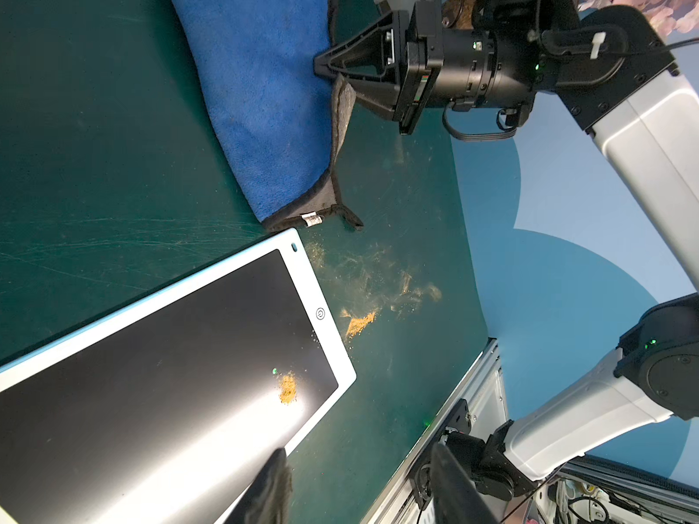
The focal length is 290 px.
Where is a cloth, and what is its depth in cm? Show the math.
Location: (256, 44)
Endpoints: (212, 125), (344, 96)
Apparent size = √((344 - 212)² + (125 - 96)²) = 135 px
Physical size ≈ 11.4 cm
Distance from the camera = focal length · physical size / apparent size = 290 · 11.4 / 135 = 24.5 cm
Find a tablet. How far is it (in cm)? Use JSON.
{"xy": [131, 424], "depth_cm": 20.7}
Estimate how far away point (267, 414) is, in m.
0.281
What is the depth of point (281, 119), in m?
0.269
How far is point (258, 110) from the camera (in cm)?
25.7
